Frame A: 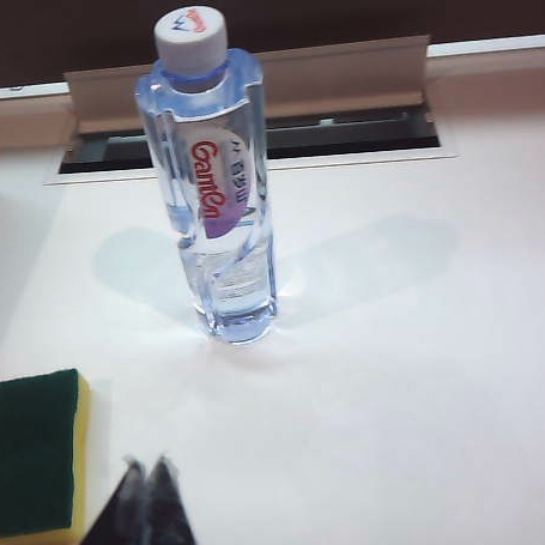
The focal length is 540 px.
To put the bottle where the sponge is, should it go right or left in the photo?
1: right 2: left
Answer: 2: left
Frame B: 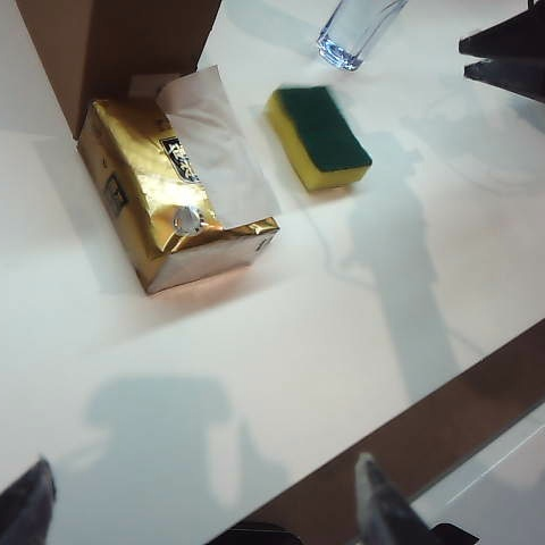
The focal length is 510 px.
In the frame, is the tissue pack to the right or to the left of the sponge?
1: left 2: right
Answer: 1: left
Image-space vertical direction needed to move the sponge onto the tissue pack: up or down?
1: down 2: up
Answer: 1: down
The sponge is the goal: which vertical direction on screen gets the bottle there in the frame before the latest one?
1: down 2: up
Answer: 1: down
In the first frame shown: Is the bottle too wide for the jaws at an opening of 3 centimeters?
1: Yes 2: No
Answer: 1: Yes
